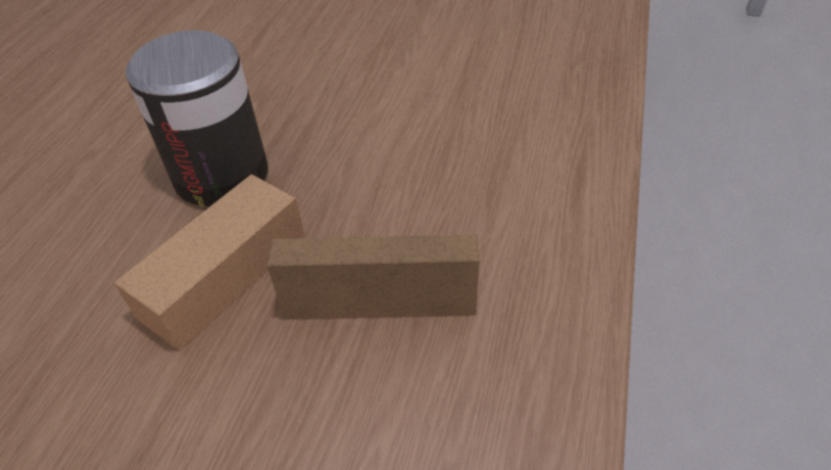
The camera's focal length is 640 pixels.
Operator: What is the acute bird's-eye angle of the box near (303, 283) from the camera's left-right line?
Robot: 0°.
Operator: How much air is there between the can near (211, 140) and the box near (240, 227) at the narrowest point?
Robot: 0.019 meters.
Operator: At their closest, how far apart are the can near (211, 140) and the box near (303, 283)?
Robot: 0.098 meters.
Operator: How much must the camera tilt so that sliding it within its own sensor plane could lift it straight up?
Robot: 48°.
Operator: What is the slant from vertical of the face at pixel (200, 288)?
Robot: 1°.
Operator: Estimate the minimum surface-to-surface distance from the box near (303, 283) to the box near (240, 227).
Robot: 0.026 meters.
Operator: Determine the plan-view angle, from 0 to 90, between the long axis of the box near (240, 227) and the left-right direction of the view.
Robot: 54°.
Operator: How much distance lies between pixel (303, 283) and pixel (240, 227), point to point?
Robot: 0.065 meters.
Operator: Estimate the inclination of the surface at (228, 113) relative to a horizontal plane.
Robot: 90°.
